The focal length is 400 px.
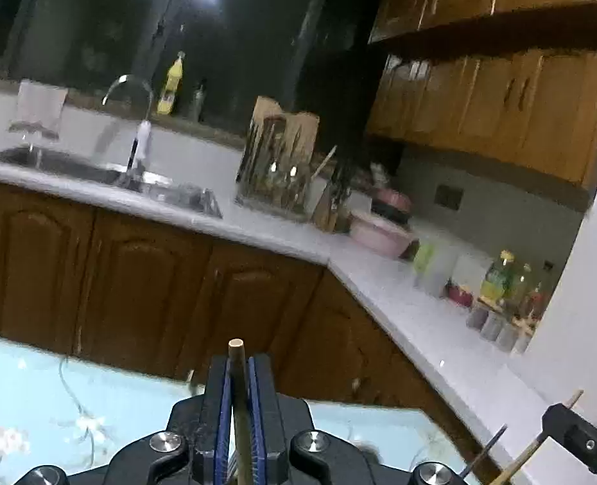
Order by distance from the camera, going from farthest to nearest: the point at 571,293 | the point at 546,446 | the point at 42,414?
the point at 571,293, the point at 546,446, the point at 42,414

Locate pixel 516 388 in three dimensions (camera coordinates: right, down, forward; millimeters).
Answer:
(494, 305, 738)

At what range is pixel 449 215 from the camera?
1.587 meters

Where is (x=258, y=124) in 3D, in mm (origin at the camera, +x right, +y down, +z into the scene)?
(-144, -454, 1471)

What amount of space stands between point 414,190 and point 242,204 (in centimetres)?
84.1

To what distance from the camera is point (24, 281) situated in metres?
0.997

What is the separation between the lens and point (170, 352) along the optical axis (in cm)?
121.0

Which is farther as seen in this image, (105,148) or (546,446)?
(105,148)

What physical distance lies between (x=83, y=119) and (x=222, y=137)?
58.8cm

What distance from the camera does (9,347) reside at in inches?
14.70

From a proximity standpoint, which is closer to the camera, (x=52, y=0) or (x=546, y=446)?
(x=546, y=446)

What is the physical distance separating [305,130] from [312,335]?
83.2cm

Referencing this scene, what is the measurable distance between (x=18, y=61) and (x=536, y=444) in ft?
6.762

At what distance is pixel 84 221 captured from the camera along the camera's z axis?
1.007 m

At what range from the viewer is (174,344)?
1.205 m

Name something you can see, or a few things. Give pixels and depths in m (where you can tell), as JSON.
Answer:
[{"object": "dish rack", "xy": [280, 166], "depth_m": 1.500}, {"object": "pink bowl", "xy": [380, 230], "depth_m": 1.584}, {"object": "white L-shaped counter", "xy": [306, 243], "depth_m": 1.331}, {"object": "sink", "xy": [101, 172]}]

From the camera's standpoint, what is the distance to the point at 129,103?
4.722 ft

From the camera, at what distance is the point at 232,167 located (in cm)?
162.6
